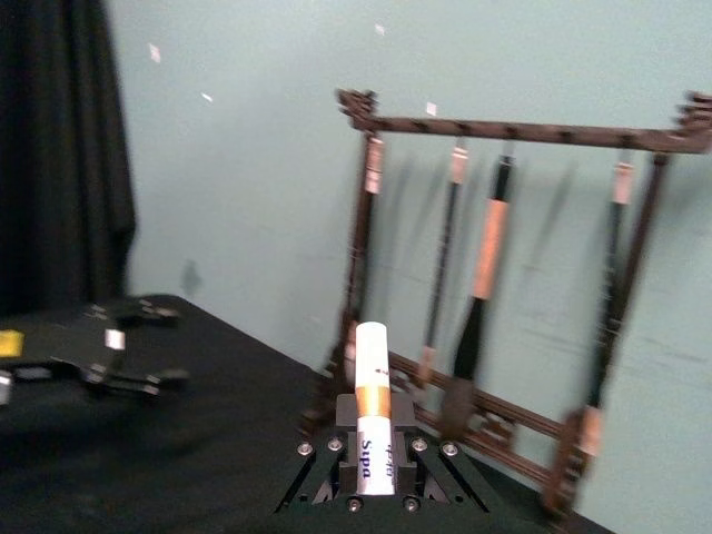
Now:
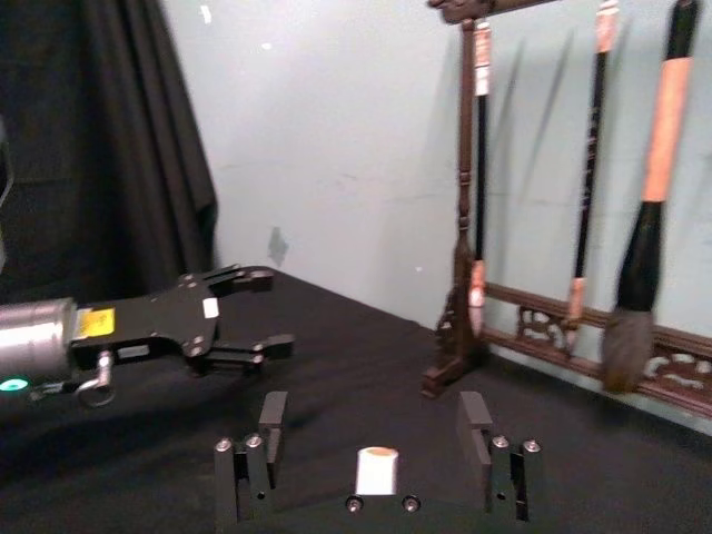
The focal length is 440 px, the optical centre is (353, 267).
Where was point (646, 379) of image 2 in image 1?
[468, 432]
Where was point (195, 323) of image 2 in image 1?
[99, 352]
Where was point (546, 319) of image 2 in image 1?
[405, 377]
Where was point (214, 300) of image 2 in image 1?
[120, 334]
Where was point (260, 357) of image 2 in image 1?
[157, 389]
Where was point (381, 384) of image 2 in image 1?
[265, 420]
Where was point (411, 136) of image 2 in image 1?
[321, 205]
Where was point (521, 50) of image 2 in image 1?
[411, 159]
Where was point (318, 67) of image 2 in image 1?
[251, 128]
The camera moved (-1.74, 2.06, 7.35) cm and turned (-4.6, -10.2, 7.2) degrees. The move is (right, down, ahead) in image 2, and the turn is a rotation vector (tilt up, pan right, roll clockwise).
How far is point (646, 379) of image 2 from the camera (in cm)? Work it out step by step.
Match in image 1: (468, 432)
Lens distortion: small
Without the rotation = (468, 432) rotated by (4.6, 10.2, -7.2) degrees = (571, 381)
Disparity in x = 571 - 646 = -75 px
Pixels from centre = 571 - 353 = 218 px
Depth = (focal length * move right - pixels from centre * move ahead) / disparity = (440 * (-1.74) - 218 * 7.35) / (-75) = (-765.6 - 1602.3) / (-75) = -2367.9 / (-75) = 31.6 cm
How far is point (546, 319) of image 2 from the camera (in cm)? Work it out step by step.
Match in image 1: (405, 377)
Lens distortion: small
Without the rotation = (405, 377) rotated by (4.6, 10.2, -7.2) degrees = (497, 331)
Disparity in x = 497 - 546 = -49 px
Pixels from centre = 497 - 353 = 144 px
Depth = (focal length * move right - pixels from centre * move ahead) / disparity = (440 * (-1.74) - 144 * 7.35) / (-49) = (-765.6 - 1058.4) / (-49) = -1824 / (-49) = 37.2 cm
